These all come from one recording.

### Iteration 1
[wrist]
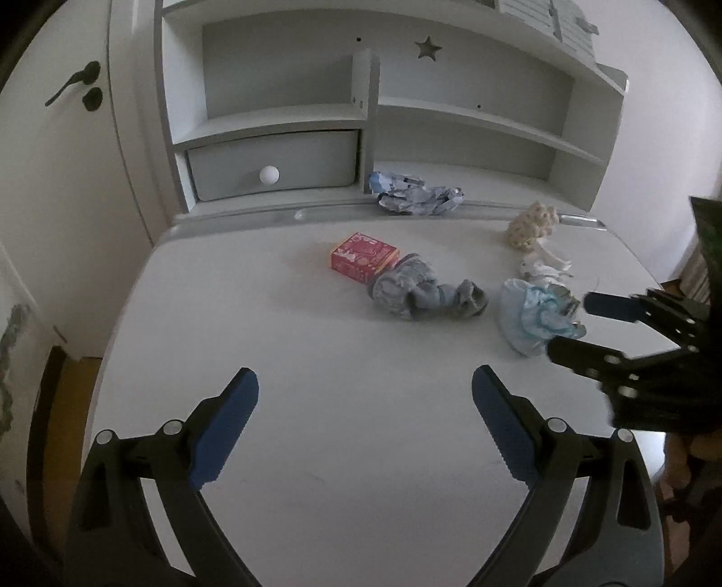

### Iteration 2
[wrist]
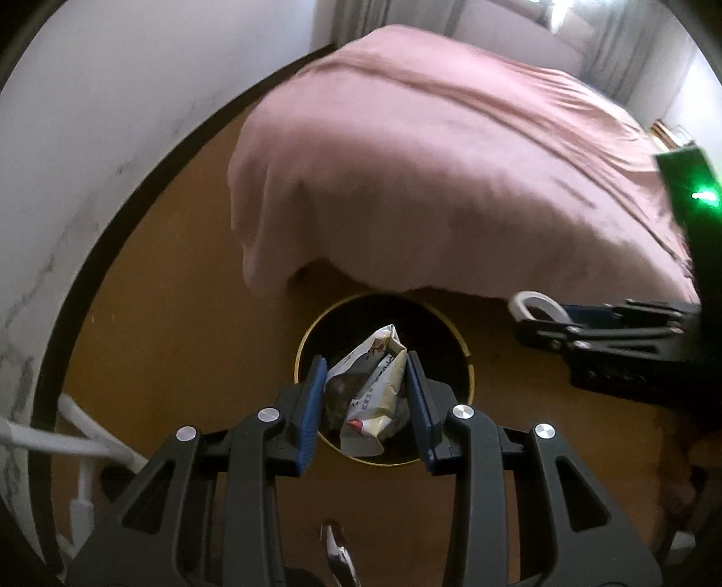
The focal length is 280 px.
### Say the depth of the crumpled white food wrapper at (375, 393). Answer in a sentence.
The range from the camera to the crumpled white food wrapper at (375, 393) is 104 mm.

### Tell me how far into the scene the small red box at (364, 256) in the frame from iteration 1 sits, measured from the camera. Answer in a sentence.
The distance from the camera to the small red box at (364, 256) in the frame from iteration 1 comes out to 236 mm.

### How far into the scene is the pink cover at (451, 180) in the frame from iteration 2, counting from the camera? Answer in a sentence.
The distance between the lens and the pink cover at (451, 180) in the frame from iteration 2 is 270 mm.

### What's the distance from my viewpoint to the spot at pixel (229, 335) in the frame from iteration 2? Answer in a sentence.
Seen from the camera, the spot at pixel (229, 335) in the frame from iteration 2 lies at a depth of 564 mm.

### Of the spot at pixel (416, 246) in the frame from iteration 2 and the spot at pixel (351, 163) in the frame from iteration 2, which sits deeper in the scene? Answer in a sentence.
Measured from the camera, the farther of the spot at pixel (416, 246) in the frame from iteration 2 and the spot at pixel (351, 163) in the frame from iteration 2 is the spot at pixel (416, 246) in the frame from iteration 2.

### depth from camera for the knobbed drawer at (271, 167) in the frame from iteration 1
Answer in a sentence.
The distance between the lens and the knobbed drawer at (271, 167) in the frame from iteration 1 is 313 mm.

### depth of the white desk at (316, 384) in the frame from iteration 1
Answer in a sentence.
Relative to the camera, the white desk at (316, 384) in the frame from iteration 1 sits at a depth of 173 mm.

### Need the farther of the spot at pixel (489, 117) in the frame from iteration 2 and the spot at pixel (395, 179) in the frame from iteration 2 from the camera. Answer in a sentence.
Out of the spot at pixel (489, 117) in the frame from iteration 2 and the spot at pixel (395, 179) in the frame from iteration 2, the one further from the camera is the spot at pixel (489, 117) in the frame from iteration 2.

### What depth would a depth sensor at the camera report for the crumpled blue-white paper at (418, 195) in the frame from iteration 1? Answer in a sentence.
By my estimate, the crumpled blue-white paper at (418, 195) in the frame from iteration 1 is 317 mm from the camera.

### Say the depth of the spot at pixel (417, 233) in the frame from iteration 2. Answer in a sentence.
The depth of the spot at pixel (417, 233) in the frame from iteration 2 is 316 mm.

